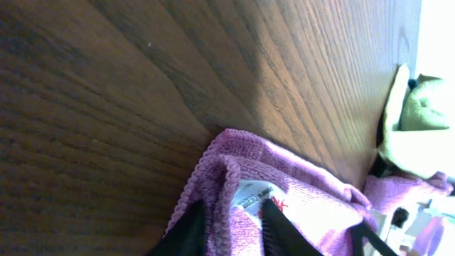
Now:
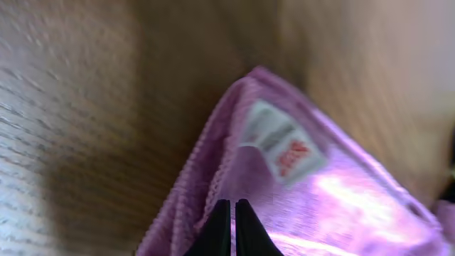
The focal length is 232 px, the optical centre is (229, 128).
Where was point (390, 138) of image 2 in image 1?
[335, 141]
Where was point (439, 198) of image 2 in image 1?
[368, 173]
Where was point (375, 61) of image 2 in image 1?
[322, 80]
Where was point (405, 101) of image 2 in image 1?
[346, 106]
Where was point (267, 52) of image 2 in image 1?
[226, 105]
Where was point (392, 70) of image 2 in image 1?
[336, 84]
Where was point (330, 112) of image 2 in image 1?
[287, 139]
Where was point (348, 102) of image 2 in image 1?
[301, 124]
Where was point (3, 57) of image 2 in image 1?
out of view
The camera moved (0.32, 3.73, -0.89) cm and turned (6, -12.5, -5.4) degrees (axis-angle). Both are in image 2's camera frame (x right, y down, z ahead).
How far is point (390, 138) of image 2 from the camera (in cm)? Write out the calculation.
Match in image 1: (335, 141)
Lens distortion: small
Without the rotation = (335, 141) rotated by (-6, 12.5, 5.4) degrees = (403, 183)
Parallax in y = 183 - 138 = 45 px
Pixels from centre = 183 - 128 = 55 px
Depth = (focal length * move down - pixels from centre * move ahead) / parallax = (232 * 3.73 - 55 * (-0.89)) / 45 = (865.36 - (-48.95)) / 45 = 914.31 / 45 = 20.3 cm
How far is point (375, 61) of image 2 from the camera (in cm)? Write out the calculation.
Match in image 1: (322, 80)
Lens distortion: small
Without the rotation = (322, 80) rotated by (-6, 12.5, 5.4) degrees = (389, 113)
Parallax in y = 113 - 61 = 52 px
Pixels from centre = 113 - 128 = -15 px
Depth = (focal length * move down - pixels from centre * move ahead) / parallax = (232 * 3.73 - (-15) * (-0.89)) / 52 = (865.36 - 13.35) / 52 = 852.01 / 52 = 16.4 cm
